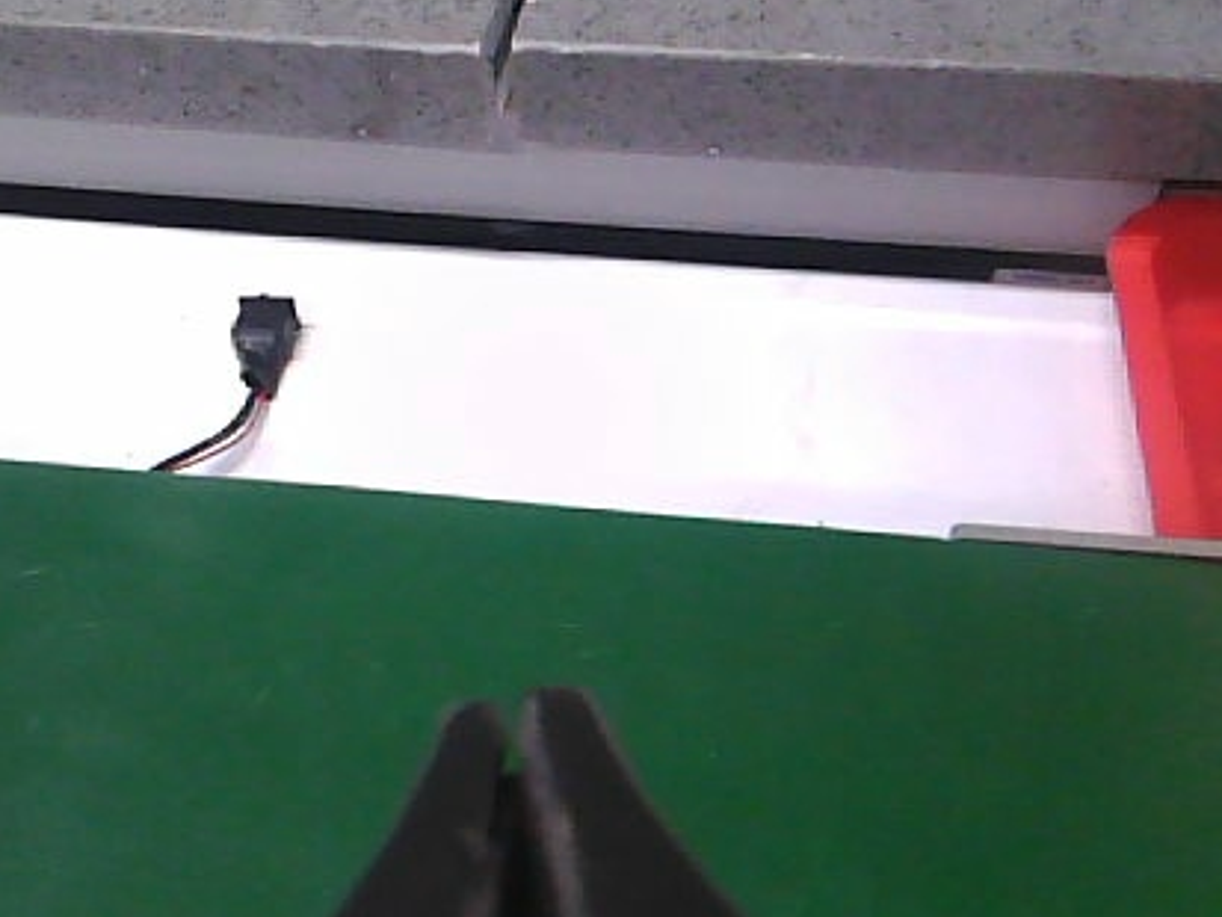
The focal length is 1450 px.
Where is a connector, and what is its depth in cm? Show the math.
Location: (264, 332)
Edges: (249, 387), (276, 296)
Size in pixels = √((276 − 249)² + (387 − 296)²) = 95 px
True size ≈ 3.4 cm
Depth = focal length × true size ÷ size in pixels = 1450 × 3.4 ÷ 95 = 51.9 cm
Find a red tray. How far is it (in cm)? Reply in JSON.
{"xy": [1211, 270], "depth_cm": 49.2}
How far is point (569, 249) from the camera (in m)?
0.55
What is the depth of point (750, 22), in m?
0.47
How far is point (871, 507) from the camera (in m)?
0.46
